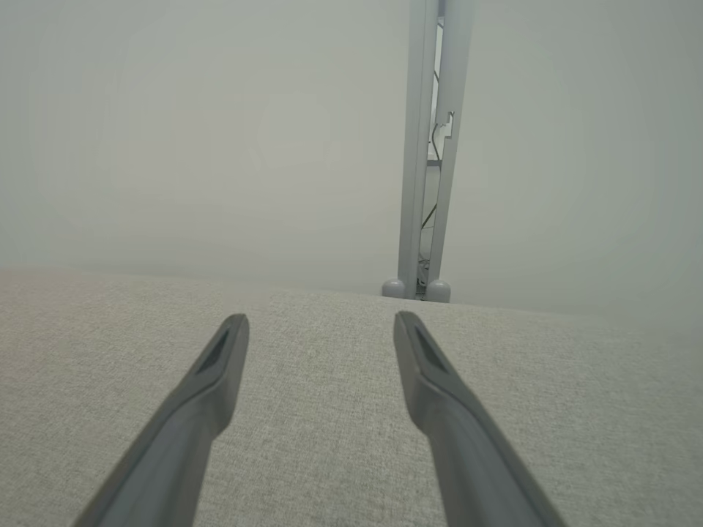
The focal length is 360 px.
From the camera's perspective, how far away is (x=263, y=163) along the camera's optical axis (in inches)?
23.62

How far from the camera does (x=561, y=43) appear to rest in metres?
0.49

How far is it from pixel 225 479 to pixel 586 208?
0.59 metres

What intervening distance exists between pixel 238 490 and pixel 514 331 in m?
0.23

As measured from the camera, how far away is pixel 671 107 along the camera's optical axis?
19.31 inches

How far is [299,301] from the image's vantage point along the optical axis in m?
0.34

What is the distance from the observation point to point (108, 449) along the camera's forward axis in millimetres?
172

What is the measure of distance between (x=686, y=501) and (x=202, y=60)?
69.1cm

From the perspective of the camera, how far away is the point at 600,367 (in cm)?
25.4

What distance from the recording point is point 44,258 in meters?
0.75

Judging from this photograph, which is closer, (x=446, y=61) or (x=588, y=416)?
(x=588, y=416)

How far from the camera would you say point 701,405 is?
0.724ft

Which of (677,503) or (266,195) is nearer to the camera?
(677,503)

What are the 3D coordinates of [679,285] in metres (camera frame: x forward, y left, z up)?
(0.571, -0.492, -0.033)

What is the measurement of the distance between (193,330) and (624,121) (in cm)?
58.4

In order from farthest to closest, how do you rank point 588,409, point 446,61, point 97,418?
1. point 446,61
2. point 588,409
3. point 97,418

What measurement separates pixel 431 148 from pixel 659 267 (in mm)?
382

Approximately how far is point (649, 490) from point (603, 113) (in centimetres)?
49.1

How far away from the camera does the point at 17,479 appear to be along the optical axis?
0.15 meters

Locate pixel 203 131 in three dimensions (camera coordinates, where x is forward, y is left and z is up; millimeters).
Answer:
(595, 248, 220)

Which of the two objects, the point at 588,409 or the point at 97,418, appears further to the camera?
the point at 588,409

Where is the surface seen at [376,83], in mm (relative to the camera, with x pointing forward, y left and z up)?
(535, -33, 254)

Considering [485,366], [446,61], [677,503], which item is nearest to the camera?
[677,503]
